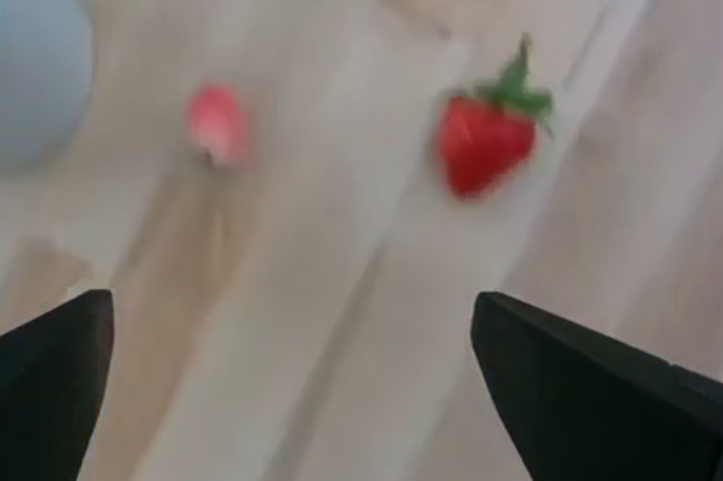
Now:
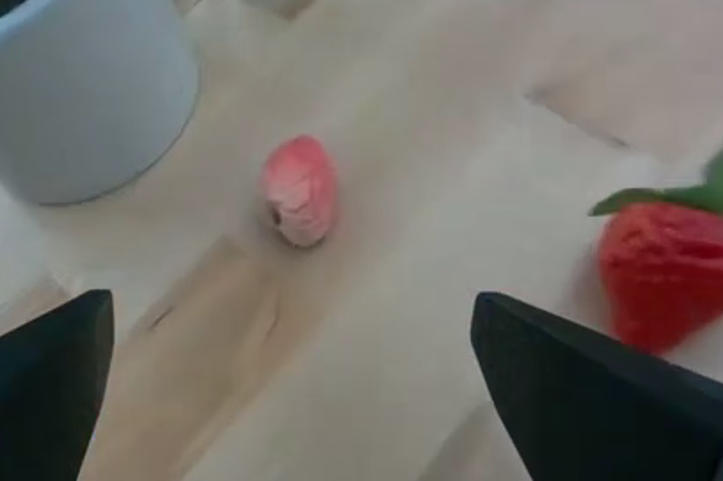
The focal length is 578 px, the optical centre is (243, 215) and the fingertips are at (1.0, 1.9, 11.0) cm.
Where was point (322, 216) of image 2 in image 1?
[243, 149]
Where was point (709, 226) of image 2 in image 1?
[500, 126]
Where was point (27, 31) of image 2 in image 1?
out of view
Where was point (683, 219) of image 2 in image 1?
[485, 121]
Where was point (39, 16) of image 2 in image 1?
out of view
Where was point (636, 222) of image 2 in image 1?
[458, 125]
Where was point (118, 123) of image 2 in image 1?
[44, 107]
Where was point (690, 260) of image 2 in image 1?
[489, 148]
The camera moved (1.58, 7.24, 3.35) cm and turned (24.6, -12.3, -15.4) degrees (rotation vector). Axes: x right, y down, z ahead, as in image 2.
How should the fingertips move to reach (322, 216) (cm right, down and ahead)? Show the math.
Match in image 1: (243, 149)
Lens distortion: small
Corrected for the turn = (243, 149) rotated by (-24.6, 12.3, 15.4) degrees = (356, 424)
Disparity in y = 424 - 216 = 208 px
Pixels from centre = 424 - 215 = 209 px
Depth = (focal length * move down - pixels from centre * move ahead) / disparity = (578 * 7.24 - 209 * 3.35) / 208 = (4184.72 - 700.15) / 208 = 3484.57 / 208 = 16.8 cm
Right of the camera = (x - centre x) * depth / focal length = (322 - 243) * 16.8 / 578 = 2.3 cm
Down from the camera = (y - centre y) * depth / focal length = (216 - 215) * 16.8 / 578 = 0.0 cm
From the fingertips = (right, down, depth) - fingertips = (2.3, 0.0, 16.8) - (1.0, 1.9, 11.0) = (1.3, -1.9, 5.8) cm
Between the fingers? no
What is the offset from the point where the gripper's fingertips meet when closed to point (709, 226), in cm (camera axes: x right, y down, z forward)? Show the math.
Match in image 1: (500, 126)
Lens distortion: small
Corrected for the turn = (500, 126) rotated by (-24.6, 12.3, 15.4) degrees = (670, 490)
Disparity in y = 490 - 226 = 264 px
Pixels from centre = 490 - 215 = 275 px
Depth = (focal length * move down - pixels from centre * move ahead) / disparity = (578 * 7.24 - 275 * 3.35) / 264 = (4184.72 - 921.25) / 264 = 3263.47 / 264 = 12.4 cm
Right of the camera: about 10.2 cm
Down from the camera: about 0.2 cm
From the fingertips = (right, down, depth) - fingertips = (10.2, 0.2, 12.4) - (1.0, 1.9, 11.0) = (9.2, -1.7, 1.4) cm
Between the fingers? no
